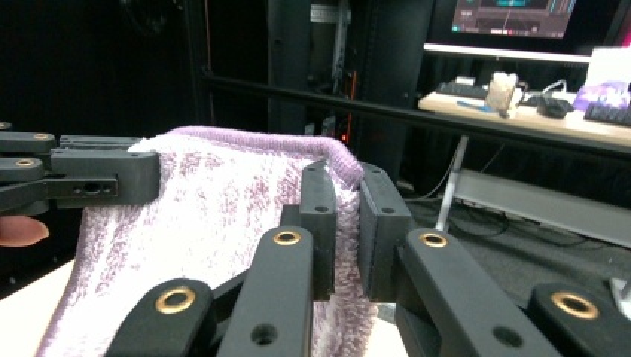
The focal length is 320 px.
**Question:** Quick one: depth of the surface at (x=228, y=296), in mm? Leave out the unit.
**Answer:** 64

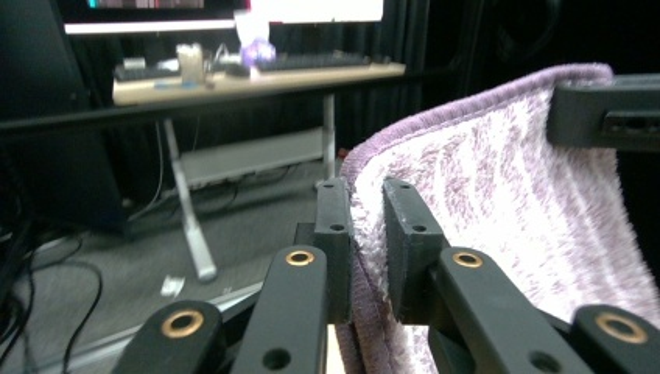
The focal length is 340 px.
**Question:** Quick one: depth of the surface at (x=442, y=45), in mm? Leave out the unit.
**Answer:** 1297

